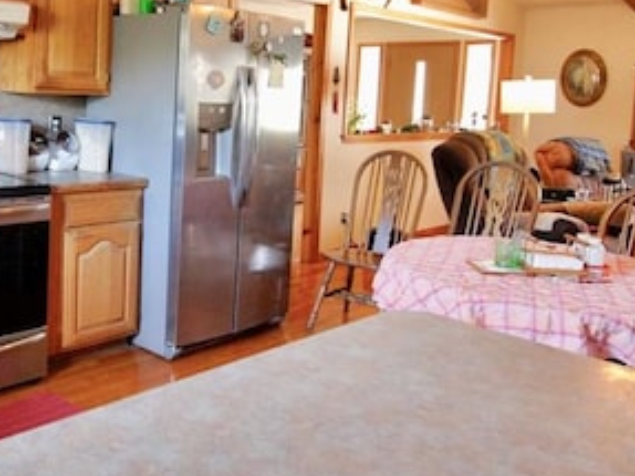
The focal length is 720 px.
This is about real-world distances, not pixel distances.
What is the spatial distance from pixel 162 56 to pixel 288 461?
2720 millimetres

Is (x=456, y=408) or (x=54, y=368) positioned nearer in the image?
(x=456, y=408)

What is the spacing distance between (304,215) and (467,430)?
14.6 ft

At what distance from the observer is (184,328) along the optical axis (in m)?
3.49

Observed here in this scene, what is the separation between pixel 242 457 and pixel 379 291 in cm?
173

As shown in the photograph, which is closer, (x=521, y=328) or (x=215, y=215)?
(x=521, y=328)

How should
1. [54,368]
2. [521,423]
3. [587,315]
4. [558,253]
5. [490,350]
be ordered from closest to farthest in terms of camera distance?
[521,423] < [490,350] < [587,315] < [558,253] < [54,368]

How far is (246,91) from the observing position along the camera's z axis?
11.2 ft

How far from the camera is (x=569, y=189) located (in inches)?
254

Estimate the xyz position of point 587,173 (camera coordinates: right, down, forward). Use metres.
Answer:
(2.28, -0.59, 6.80)

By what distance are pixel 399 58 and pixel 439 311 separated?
20.3 ft

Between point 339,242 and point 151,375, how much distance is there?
2.65 m

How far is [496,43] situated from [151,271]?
5.53m

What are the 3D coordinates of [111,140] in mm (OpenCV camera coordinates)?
(-1038, -489, 3489)

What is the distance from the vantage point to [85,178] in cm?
320

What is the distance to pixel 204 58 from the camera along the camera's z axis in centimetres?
325

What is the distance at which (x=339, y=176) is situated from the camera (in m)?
5.60

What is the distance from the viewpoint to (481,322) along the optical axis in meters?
2.23

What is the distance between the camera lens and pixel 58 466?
759 millimetres

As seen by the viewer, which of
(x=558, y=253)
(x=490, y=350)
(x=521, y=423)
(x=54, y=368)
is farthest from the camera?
(x=54, y=368)

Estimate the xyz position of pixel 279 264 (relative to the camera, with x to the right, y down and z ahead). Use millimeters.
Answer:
(-221, 137, 3965)

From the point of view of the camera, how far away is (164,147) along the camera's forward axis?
3294 millimetres

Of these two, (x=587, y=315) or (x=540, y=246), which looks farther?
(x=540, y=246)
